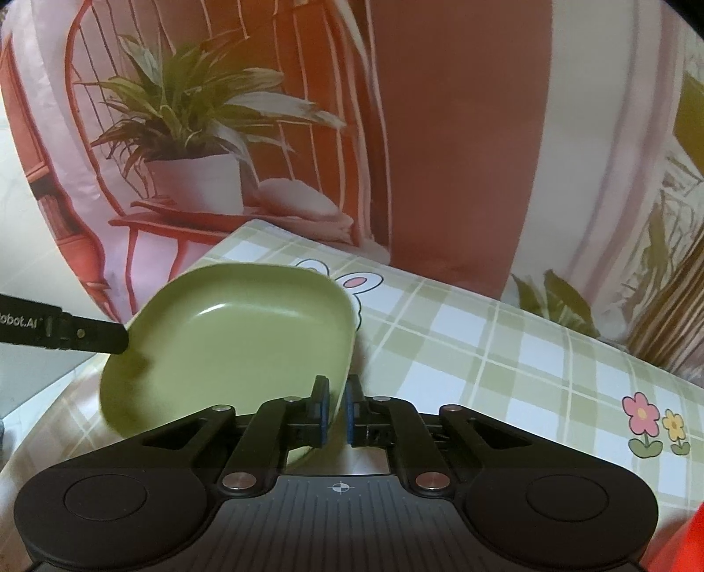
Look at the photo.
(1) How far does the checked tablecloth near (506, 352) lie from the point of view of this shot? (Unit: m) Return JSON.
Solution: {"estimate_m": 0.199}
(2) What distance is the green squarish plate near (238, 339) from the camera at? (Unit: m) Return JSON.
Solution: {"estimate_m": 0.186}
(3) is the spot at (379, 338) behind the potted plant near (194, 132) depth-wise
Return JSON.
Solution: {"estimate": false}
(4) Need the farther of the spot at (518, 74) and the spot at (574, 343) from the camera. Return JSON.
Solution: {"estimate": "spot at (574, 343)"}
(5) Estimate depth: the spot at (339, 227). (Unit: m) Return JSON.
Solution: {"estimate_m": 0.308}
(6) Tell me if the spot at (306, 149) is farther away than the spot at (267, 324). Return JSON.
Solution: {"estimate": true}
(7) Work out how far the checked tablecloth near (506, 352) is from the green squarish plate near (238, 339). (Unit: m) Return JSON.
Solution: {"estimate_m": 0.172}
